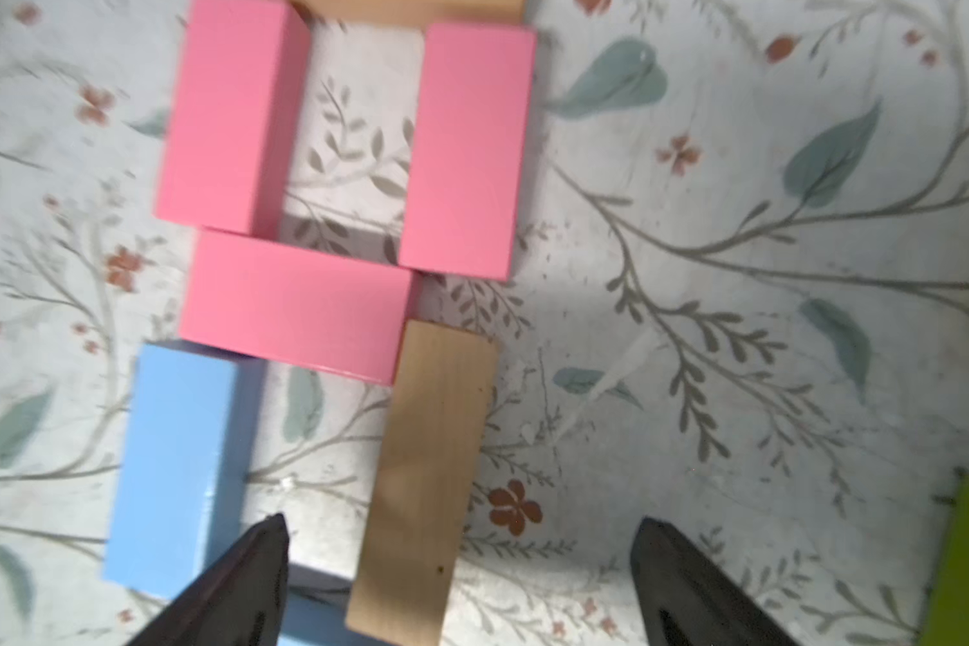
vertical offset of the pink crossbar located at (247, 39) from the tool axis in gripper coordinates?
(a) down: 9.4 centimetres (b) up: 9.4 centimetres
b
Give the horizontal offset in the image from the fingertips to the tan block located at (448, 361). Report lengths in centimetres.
left: 0.5 centimetres
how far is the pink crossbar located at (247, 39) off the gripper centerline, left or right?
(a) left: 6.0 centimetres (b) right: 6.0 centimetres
a
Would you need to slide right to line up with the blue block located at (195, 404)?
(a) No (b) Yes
a
